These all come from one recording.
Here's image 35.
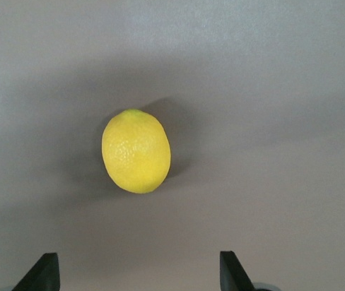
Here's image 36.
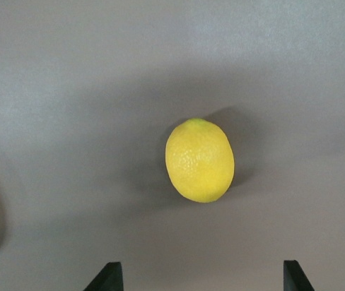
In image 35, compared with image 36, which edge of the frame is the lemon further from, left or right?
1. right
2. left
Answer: 1.
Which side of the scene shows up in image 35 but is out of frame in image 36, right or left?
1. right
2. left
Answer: 1.
